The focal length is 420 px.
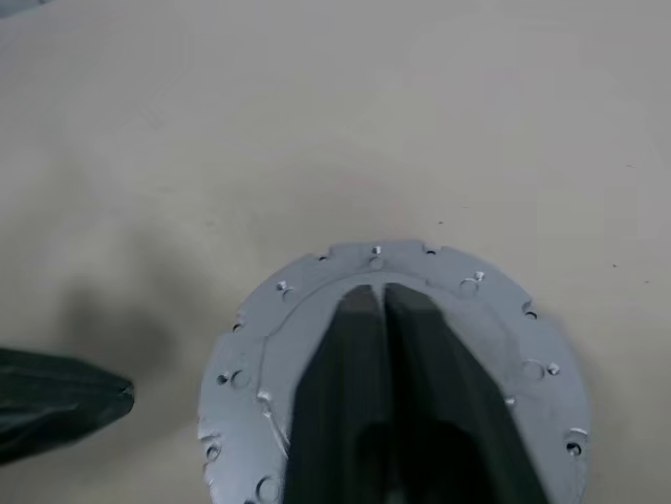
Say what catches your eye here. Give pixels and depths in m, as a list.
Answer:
- lid (315, 315): 0.102 m

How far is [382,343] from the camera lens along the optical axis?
72 mm

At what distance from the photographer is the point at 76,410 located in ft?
0.328

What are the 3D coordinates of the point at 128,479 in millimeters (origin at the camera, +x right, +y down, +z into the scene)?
(-55, 62, 112)

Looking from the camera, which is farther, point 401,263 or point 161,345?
point 161,345

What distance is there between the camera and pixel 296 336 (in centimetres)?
9.9

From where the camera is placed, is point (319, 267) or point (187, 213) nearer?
point (319, 267)

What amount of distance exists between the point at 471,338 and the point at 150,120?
0.753 ft

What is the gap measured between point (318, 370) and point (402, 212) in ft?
0.382

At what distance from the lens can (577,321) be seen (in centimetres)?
13.1

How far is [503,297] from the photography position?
101mm

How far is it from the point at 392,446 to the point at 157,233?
158 millimetres

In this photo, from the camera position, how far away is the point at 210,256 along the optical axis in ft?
0.577

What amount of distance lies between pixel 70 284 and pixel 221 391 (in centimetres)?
12.3

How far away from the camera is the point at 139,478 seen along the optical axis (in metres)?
0.112

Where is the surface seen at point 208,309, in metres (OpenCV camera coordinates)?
(-0.047, 0.022, 0.159)

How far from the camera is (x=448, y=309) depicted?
0.098 meters

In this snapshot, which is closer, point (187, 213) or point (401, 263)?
point (401, 263)
